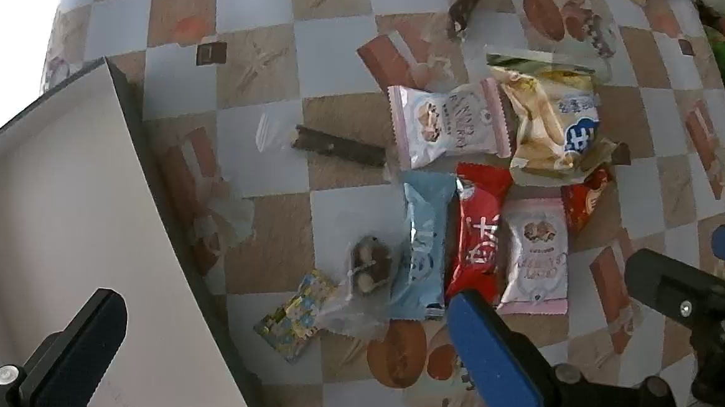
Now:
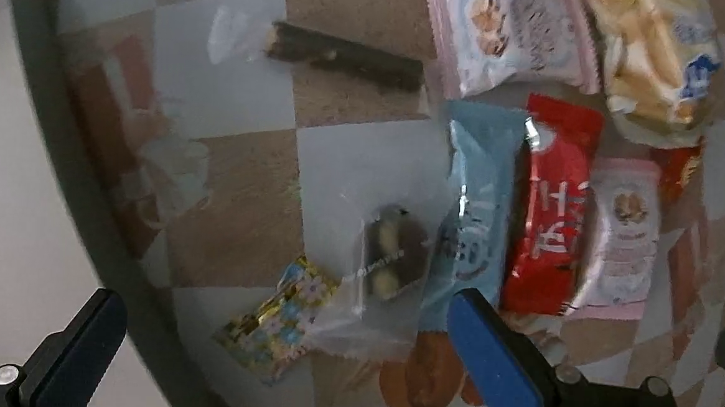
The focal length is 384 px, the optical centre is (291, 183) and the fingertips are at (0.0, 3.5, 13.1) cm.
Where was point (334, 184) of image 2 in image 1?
[332, 224]
